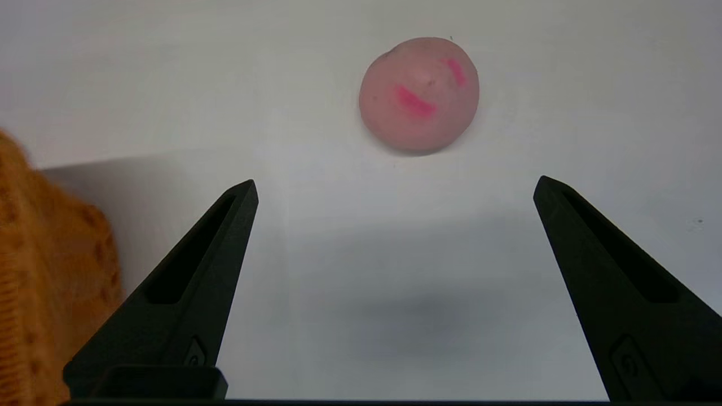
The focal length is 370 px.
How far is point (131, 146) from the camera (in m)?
0.24
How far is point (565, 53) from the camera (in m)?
0.23
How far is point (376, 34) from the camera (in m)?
0.23
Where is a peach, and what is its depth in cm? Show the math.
Pixel: (418, 93)
Edges: (368, 130), (473, 63)
Size in pixels = √((473 - 368)² + (130 - 63)²) = 125 px
True size ≈ 6.9 cm
Depth = focal length × true size / size in pixels = 370 × 6.9 / 125 = 20.4 cm
